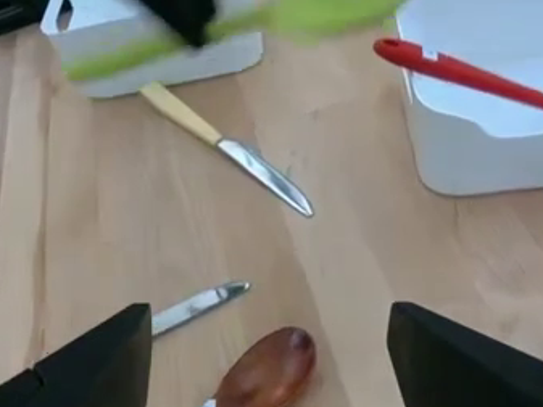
**Question:** Which one's nearer, the surface at 323,251 or the surface at 81,21?
**Answer:** The surface at 323,251 is in front.

**Question:** Which is at a greater distance from the camera, the wooden spoon at 240,393 or the surface at 453,168?
**Answer:** The surface at 453,168 is the farther one.

**Question:** Along the viewing direction, how far away is the surface at 290,266? A rough figure will do.
**Answer:** That's 36 cm.

**Question:** Tell me if the red spatula at 501,87 is beyond 70 cm from the camera. Answer yes or no.
**Answer:** no

**Question:** How far is the surface at 15,219 from where the picture was taken? A rough figure will do.
**Answer:** About 43 cm from the camera.

**Question:** The surface at 70,190 or the surface at 263,338, which one's closer?
**Answer:** It's the surface at 263,338.

